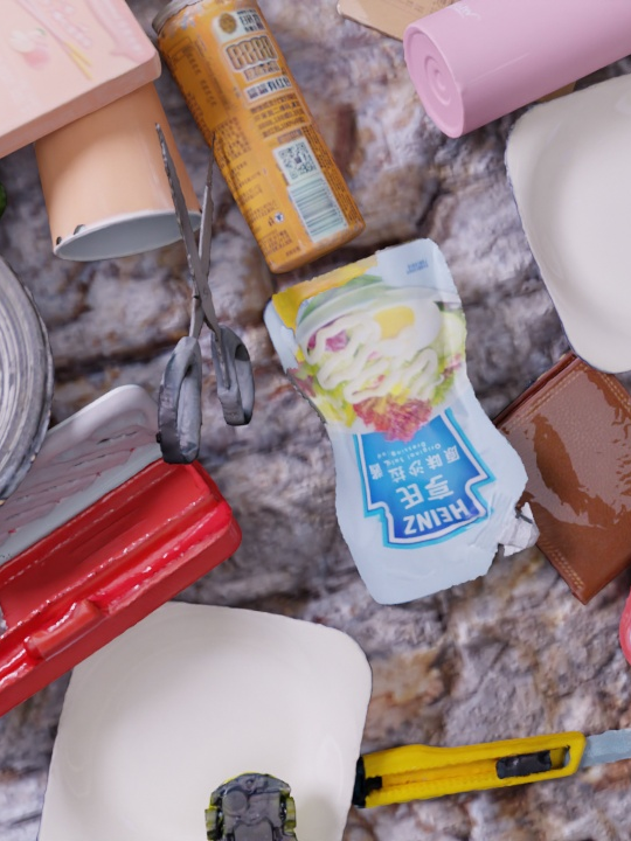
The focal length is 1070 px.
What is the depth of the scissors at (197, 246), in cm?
53.4
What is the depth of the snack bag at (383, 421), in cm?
59.8
